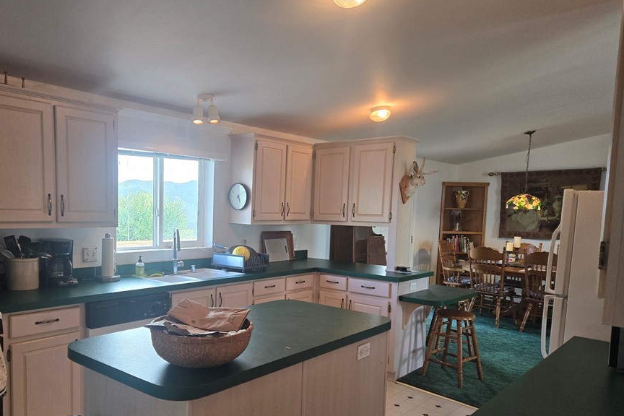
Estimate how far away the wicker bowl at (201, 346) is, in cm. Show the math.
Edge pixels: (151, 343), (251, 336)
Physical size ≈ 37.0 cm
Size in the image = sqrt((251 - 151)^2 + (343 - 336)^2) = 100 px
Focal length ≈ 490 px
Depth = focal length * physical size / size in the image = 490 * 37.0 / 100 = 181.3 cm
